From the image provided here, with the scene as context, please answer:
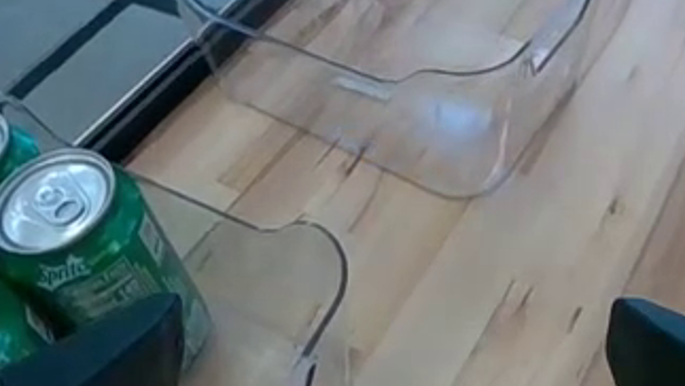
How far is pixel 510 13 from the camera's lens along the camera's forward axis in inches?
20.44

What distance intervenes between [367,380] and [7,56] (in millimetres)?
2096

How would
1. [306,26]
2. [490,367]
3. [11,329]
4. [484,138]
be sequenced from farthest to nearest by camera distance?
1. [306,26]
2. [484,138]
3. [490,367]
4. [11,329]

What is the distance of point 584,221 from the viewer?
39.2cm

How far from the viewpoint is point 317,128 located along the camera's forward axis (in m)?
0.47

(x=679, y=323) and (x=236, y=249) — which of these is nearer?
(x=679, y=323)

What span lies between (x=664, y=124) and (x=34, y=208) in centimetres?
36.3

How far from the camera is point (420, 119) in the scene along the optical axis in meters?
0.46

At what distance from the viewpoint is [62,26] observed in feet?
7.07

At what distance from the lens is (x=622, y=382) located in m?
0.10

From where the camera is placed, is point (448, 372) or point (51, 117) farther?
point (51, 117)

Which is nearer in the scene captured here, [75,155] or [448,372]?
[75,155]

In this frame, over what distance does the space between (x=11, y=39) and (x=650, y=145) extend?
2170 millimetres

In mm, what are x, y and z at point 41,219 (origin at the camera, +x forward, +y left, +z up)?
(274, 121, -11)

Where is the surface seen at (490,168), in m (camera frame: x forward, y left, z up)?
(0.426, -0.091, 0.015)

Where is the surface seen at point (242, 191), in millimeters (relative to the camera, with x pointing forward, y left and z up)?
(441, 64, 1)

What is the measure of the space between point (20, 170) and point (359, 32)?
30.2 cm

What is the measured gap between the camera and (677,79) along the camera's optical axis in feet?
1.49

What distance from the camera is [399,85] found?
0.48 metres

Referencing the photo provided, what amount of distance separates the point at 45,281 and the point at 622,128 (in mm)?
344

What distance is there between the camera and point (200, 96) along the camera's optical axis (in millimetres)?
506

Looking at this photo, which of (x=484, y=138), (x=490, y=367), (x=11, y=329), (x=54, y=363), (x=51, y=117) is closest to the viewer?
(x=54, y=363)

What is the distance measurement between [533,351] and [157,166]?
10.65 inches
